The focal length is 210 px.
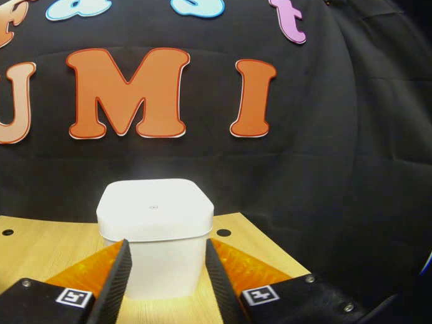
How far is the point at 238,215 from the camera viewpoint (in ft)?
2.56

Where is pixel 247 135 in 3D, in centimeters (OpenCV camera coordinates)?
(10.4, -9.5, 65.0)

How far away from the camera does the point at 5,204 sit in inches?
15.69

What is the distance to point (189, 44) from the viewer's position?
48.3 cm

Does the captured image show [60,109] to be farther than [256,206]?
No

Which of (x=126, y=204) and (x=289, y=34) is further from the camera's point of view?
(x=289, y=34)

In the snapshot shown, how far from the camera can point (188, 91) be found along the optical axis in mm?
531

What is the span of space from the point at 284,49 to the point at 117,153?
70.4cm

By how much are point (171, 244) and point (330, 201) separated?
0.68m

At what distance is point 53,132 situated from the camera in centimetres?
42.6

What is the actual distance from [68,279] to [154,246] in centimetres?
21.7

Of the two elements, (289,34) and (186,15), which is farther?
(289,34)

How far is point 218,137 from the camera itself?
61.7cm

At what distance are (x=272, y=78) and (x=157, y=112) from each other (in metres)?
0.41

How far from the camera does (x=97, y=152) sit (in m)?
0.50

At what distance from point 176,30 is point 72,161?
1.787 ft

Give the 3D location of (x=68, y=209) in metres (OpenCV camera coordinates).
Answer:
(-0.486, 0.197, 0.528)

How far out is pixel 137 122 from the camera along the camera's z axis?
510mm

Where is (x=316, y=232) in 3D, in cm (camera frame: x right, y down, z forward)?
(45.4, 33.2, 74.1)

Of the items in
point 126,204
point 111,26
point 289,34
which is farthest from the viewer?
point 289,34

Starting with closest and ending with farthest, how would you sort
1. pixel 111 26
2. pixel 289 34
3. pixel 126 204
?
pixel 126 204, pixel 111 26, pixel 289 34

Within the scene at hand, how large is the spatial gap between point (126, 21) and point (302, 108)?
2.251 ft

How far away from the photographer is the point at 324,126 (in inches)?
26.96
